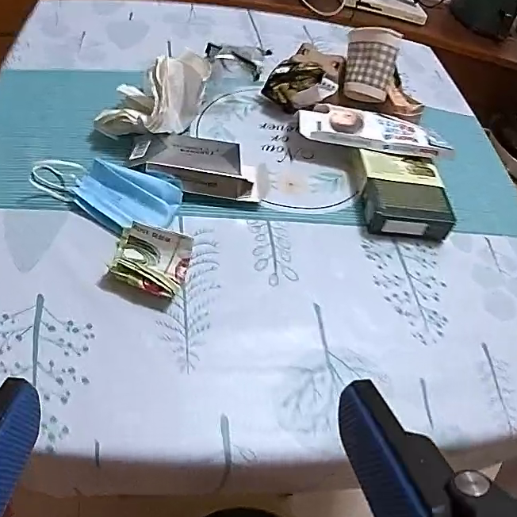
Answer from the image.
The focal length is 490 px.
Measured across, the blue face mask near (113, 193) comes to 52mm.
